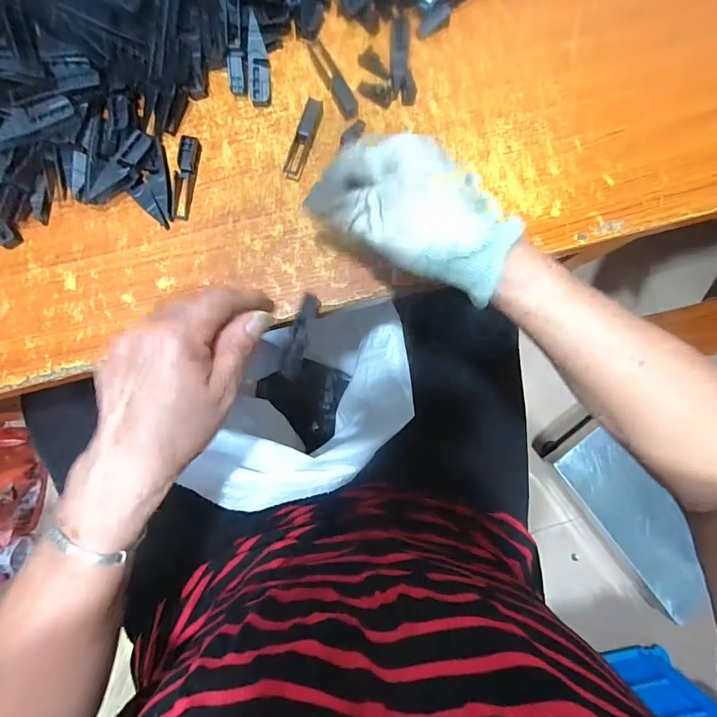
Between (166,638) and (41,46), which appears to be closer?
(41,46)

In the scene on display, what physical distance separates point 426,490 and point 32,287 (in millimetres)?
396

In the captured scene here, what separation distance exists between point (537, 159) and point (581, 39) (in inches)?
4.89

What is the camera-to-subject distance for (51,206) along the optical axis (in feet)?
1.072

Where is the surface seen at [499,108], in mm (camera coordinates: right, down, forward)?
(124, -219, 356)

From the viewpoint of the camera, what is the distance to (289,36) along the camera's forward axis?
1.149 ft

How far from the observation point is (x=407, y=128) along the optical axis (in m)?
0.349

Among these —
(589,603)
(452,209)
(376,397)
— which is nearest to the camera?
(452,209)

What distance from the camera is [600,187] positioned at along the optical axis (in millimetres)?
353

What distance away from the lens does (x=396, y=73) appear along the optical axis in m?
0.349

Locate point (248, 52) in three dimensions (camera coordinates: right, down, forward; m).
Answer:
(-0.089, -0.247, 0.328)

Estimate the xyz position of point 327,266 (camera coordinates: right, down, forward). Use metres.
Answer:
(-0.026, -0.077, 0.338)

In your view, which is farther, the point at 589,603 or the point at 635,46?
the point at 589,603

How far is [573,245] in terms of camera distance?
347 mm

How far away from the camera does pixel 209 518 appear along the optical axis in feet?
1.409

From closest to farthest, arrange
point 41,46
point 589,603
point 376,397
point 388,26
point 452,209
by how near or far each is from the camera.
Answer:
point 452,209
point 41,46
point 388,26
point 376,397
point 589,603

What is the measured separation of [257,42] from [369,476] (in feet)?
1.331

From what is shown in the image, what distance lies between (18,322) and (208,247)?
159 millimetres

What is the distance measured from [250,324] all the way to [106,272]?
15.7 cm

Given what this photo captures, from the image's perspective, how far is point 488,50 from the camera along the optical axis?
36.1 centimetres

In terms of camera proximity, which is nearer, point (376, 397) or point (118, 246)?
point (118, 246)

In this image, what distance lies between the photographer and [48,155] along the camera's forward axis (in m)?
0.315

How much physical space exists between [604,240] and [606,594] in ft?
2.980
